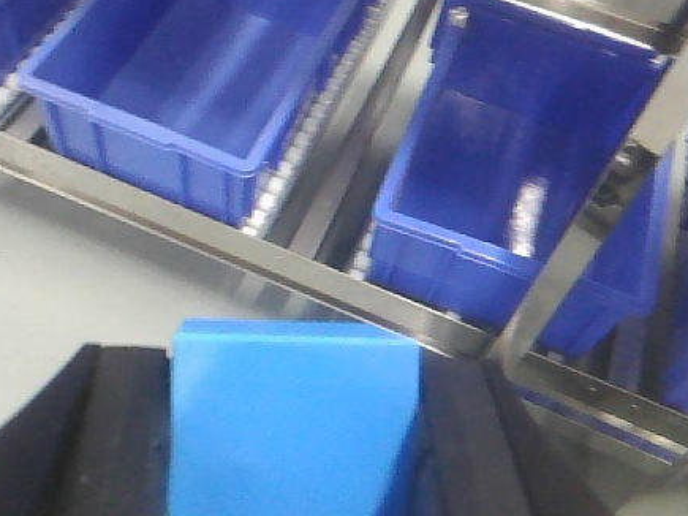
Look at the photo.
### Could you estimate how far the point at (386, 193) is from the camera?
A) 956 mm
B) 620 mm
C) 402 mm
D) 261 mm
A

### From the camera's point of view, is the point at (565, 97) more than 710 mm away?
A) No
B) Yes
B

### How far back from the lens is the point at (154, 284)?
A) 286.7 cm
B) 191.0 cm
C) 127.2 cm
C

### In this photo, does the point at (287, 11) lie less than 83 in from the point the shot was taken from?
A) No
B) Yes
B

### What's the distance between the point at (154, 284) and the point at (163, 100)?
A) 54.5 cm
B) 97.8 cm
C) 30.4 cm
C

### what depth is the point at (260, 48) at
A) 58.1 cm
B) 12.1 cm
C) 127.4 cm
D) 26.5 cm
C

